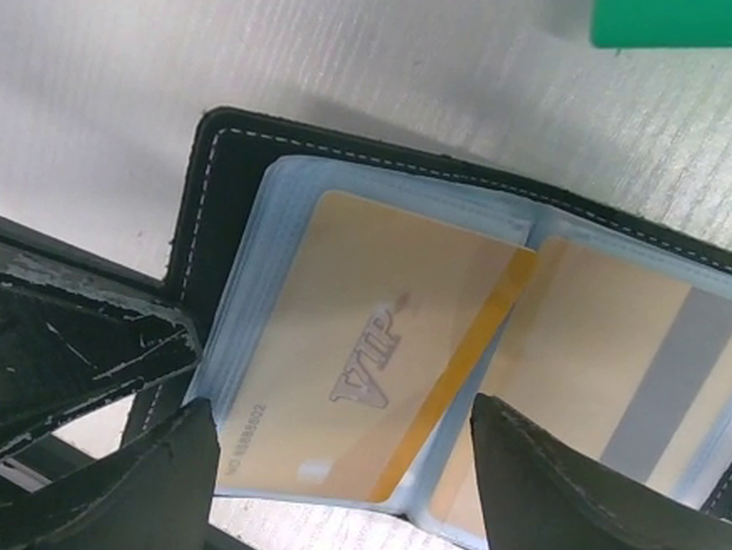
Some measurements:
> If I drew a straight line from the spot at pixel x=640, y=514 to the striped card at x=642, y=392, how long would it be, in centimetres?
9.7
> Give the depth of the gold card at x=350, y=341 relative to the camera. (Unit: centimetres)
15.1
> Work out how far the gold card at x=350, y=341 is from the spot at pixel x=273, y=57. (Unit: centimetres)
7.7
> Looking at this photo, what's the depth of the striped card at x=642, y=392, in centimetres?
16.8
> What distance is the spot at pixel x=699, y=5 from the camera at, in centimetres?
10.9
